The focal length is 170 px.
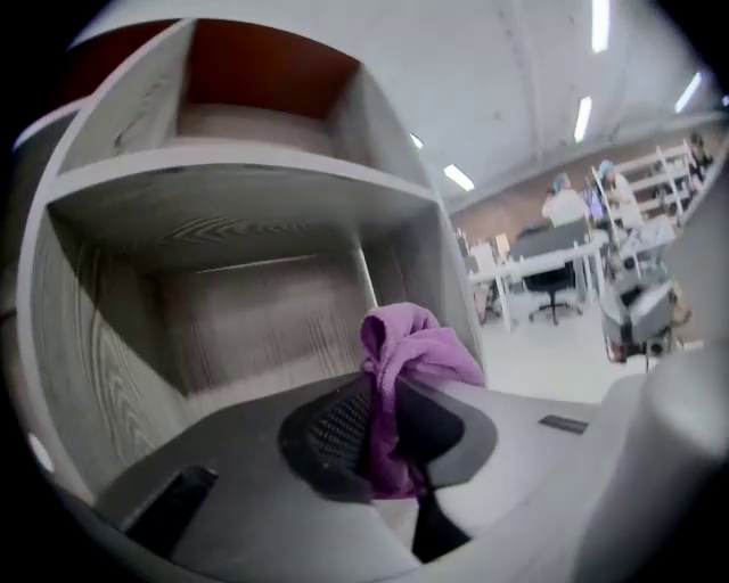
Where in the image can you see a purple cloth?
[415,347]

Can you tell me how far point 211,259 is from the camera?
13.5 cm
